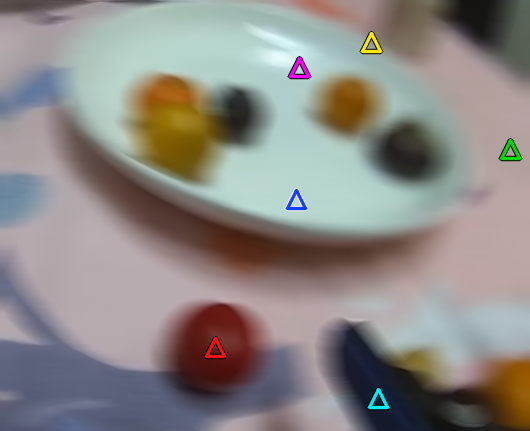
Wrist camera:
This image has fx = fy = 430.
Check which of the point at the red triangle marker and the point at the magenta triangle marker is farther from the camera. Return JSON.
{"result": "point at the magenta triangle marker"}
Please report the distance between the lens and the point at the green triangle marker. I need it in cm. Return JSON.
{"result_cm": 35}
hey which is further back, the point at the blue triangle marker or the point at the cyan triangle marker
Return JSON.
{"result": "point at the blue triangle marker"}
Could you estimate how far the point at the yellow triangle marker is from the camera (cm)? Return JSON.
{"result_cm": 44}
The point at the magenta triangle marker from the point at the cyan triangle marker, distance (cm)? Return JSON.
{"result_cm": 29}
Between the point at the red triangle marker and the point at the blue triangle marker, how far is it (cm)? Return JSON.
{"result_cm": 11}
